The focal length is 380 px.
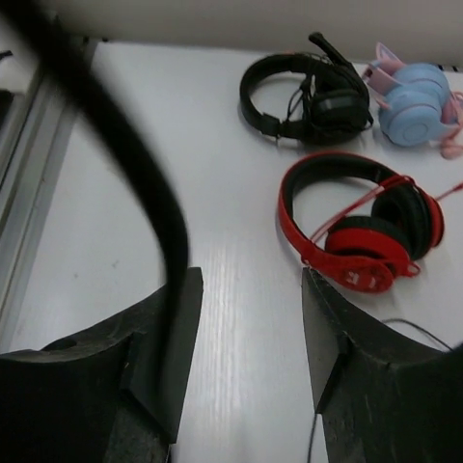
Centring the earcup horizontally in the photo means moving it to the left.
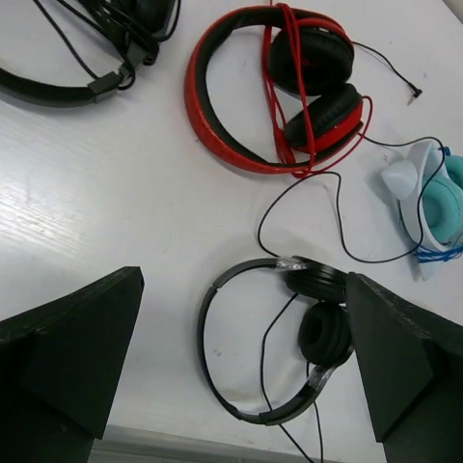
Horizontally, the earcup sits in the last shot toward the right.
